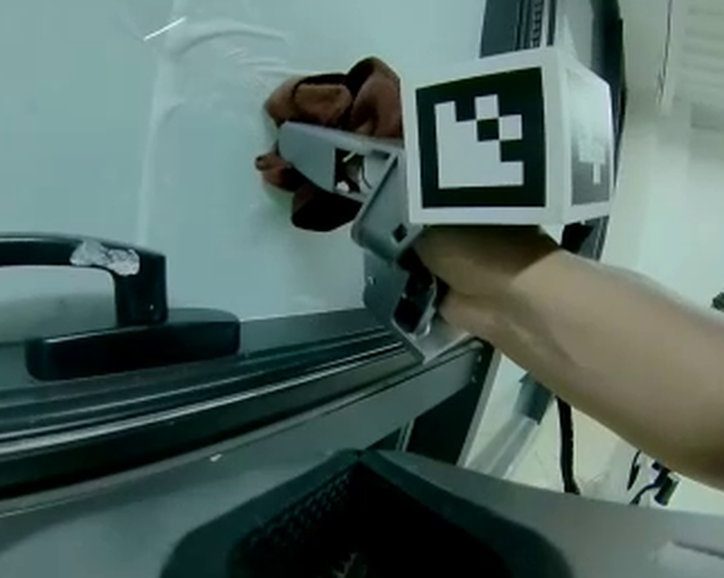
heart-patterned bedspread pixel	not visible
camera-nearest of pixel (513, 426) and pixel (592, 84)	pixel (592, 84)
